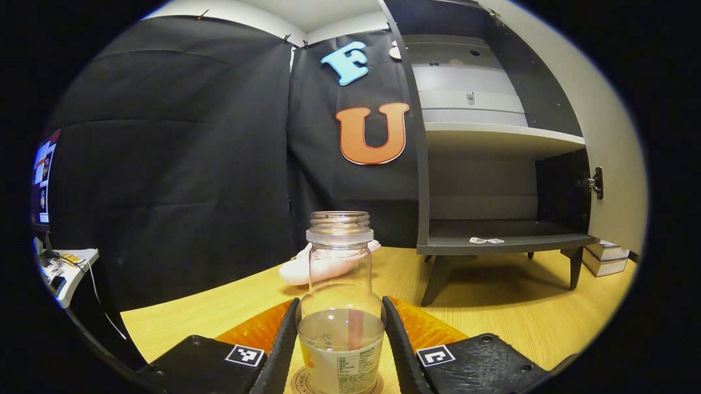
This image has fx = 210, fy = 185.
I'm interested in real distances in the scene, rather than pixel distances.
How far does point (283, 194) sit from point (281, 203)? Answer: About 0.048 m
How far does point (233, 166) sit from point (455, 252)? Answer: About 0.810 m
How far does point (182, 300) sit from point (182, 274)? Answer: About 0.390 m
